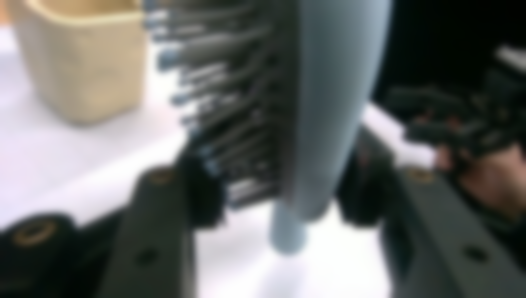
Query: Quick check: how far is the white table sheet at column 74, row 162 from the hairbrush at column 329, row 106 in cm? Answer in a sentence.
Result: I get 24.7 cm.
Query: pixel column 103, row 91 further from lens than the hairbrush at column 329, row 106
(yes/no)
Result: Yes
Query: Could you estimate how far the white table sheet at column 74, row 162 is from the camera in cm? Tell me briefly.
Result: Roughly 23.2 cm from the viewpoint.
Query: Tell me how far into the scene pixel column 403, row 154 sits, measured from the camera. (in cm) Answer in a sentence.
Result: I'd say 40.6 cm.
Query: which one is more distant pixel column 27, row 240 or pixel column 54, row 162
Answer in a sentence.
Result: I'd go with pixel column 54, row 162.
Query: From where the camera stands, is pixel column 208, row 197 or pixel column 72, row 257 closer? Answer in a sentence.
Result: Pixel column 72, row 257 sits closer.
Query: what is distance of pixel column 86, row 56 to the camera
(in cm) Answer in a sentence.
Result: The camera is 20.2 cm from pixel column 86, row 56.
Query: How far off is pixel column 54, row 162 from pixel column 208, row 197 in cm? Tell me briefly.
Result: Close to 21.0 cm.
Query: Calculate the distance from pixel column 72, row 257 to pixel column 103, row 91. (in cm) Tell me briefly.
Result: Approximately 21.6 cm.
